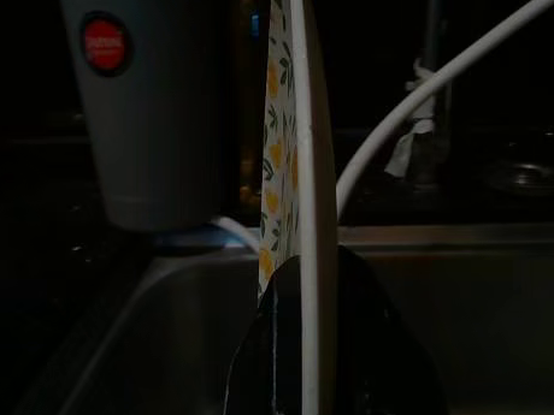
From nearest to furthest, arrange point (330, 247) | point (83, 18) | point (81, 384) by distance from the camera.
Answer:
point (330, 247) < point (81, 384) < point (83, 18)

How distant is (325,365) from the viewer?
6.7 cm

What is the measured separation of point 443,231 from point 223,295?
0.19 meters

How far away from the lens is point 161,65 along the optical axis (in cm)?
36.0

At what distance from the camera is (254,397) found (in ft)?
0.21

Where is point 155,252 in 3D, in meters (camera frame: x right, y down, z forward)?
(-0.106, 0.038, 0.425)

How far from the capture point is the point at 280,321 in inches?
2.83

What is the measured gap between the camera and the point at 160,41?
0.35m

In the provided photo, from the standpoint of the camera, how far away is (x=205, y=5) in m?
0.36

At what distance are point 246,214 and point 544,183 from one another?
276mm

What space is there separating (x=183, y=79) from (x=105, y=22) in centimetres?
6.8

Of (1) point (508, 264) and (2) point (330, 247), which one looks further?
(1) point (508, 264)

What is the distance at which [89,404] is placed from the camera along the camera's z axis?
0.29m

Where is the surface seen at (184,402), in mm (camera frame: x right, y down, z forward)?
(-78, 164, 410)

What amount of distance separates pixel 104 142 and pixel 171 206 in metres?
0.07

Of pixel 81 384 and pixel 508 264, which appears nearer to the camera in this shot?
pixel 81 384

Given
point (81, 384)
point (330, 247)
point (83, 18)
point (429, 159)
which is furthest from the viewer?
point (429, 159)

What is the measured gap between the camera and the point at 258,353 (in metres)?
0.07

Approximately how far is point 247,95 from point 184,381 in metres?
0.25

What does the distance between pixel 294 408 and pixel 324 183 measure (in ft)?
0.11

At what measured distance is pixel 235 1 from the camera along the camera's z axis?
0.39 meters

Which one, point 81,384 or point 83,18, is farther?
point 83,18

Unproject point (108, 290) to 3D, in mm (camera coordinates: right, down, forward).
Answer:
(-121, 59, 350)
